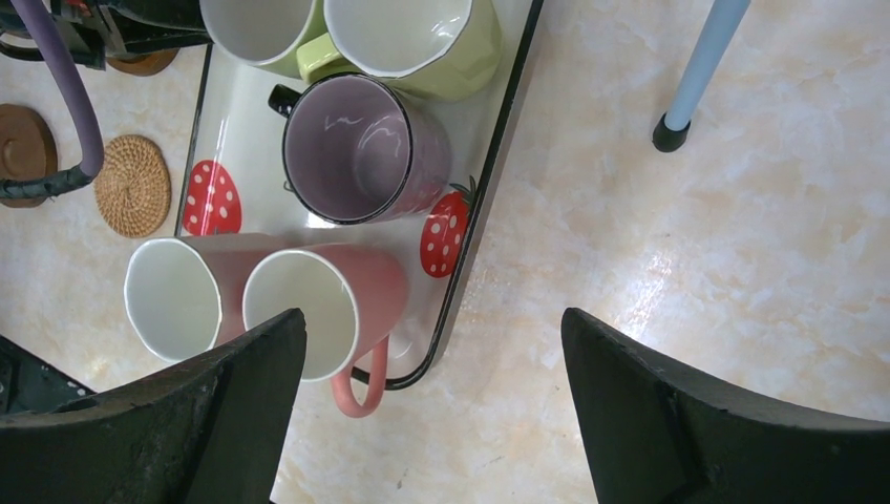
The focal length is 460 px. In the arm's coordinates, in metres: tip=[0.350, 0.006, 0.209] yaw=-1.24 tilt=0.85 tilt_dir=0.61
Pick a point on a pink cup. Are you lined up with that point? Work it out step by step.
Pink cup: pixel (341, 280)
Spot straight below the gripper: (517, 267)
Error right in the image ~ -0.096 m
Error up in the image ~ -0.004 m
Image right, in the arm's axes = (cos(yaw), sin(yaw)) = (cos(-1.24), sin(-1.24)) = (0.325, -0.946)
Image up, in the arm's axes = (-sin(yaw), cos(yaw)) = (0.946, 0.325)
Move = error right * image right + error up * image up = -0.096 * (0.325, -0.946) + (-0.004) * (0.946, 0.325) = (-0.035, 0.090) m
New position = tip + move = (0.350, 0.006) + (-0.035, 0.090) = (0.315, 0.096) m
Distance to move = sqrt((-0.035)**2 + 0.090**2) = 0.097 m
Lined up (within 0.02 m)? 0.097 >= 0.02, so no
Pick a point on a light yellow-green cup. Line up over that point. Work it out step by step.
Light yellow-green cup: pixel (421, 44)
Spot straight below the gripper: (517, 267)
Error right in the image ~ -0.069 m
Error up in the image ~ 0.160 m
Image right, in the arm's axes = (cos(yaw), sin(yaw)) = (cos(-1.24), sin(-1.24)) = (0.325, -0.946)
Image up, in the arm's axes = (-sin(yaw), cos(yaw)) = (0.946, 0.325)
Move = error right * image right + error up * image up = -0.069 * (0.325, -0.946) + 0.160 * (0.946, 0.325) = (0.129, 0.117) m
New position = tip + move = (0.350, 0.006) + (0.129, 0.117) = (0.479, 0.123) m
Distance to move = sqrt(0.129**2 + 0.117**2) = 0.174 m
Lined up already (within 0.02 m)? 0.174 >= 0.02, so no
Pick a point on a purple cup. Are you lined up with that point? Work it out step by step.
Purple cup: pixel (365, 149)
Spot straight below the gripper: (517, 267)
Error right in the image ~ -0.116 m
Error up in the image ~ 0.087 m
Image right, in the arm's axes = (cos(yaw), sin(yaw)) = (cos(-1.24), sin(-1.24)) = (0.325, -0.946)
Image up, in the arm's axes = (-sin(yaw), cos(yaw)) = (0.946, 0.325)
Move = error right * image right + error up * image up = -0.116 * (0.325, -0.946) + 0.087 * (0.946, 0.325) = (0.045, 0.138) m
New position = tip + move = (0.350, 0.006) + (0.045, 0.138) = (0.395, 0.144) m
Distance to move = sqrt(0.045**2 + 0.138**2) = 0.145 m
Lined up (within 0.02 m)? 0.145 >= 0.02, so no
